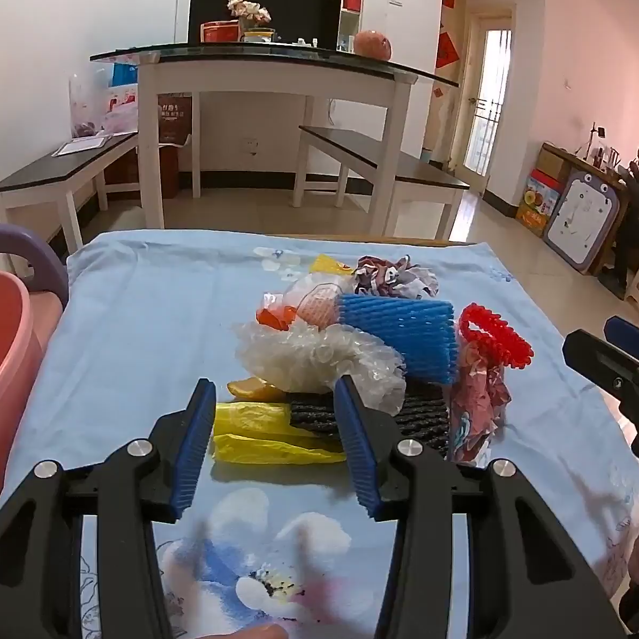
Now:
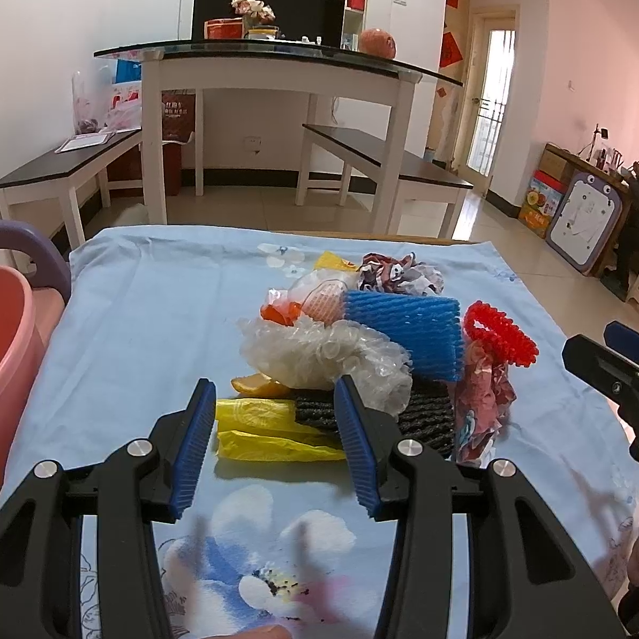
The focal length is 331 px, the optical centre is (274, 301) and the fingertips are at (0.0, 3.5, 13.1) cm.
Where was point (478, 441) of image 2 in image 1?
[473, 442]
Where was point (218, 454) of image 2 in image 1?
[214, 457]
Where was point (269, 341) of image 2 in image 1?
[263, 346]
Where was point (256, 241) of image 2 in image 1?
[252, 244]
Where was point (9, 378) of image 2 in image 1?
[8, 382]
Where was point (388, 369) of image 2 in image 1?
[381, 373]
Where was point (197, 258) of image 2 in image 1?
[193, 262]
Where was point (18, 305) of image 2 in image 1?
[16, 309]
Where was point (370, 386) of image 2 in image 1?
[363, 390]
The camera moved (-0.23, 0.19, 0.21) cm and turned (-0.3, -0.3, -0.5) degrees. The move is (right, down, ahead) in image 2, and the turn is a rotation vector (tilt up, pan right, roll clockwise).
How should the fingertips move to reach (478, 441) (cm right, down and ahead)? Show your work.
In image 1: (473, 442)
Lens distortion: too large to triangulate
Estimated depth ≈ 17.4 cm
Right of the camera ≈ 13.5 cm
Down from the camera ≈ 9.3 cm
From the fingertips = (right, down, depth) − fingertips = (13.5, 9.3, 17.4) − (0.0, 3.5, 13.1) = (13.5, 5.8, 4.3) cm
Between the fingers? no
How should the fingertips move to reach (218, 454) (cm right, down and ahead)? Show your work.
In image 1: (214, 457)
Lens distortion: too large to triangulate
Estimated depth ≈ 16.5 cm
Right of the camera ≈ -3.0 cm
Down from the camera ≈ 8.4 cm
From the fingertips = (right, down, depth) − fingertips = (-3.0, 8.4, 16.5) − (0.0, 3.5, 13.1) = (-3.0, 4.9, 3.4) cm
Between the fingers? no
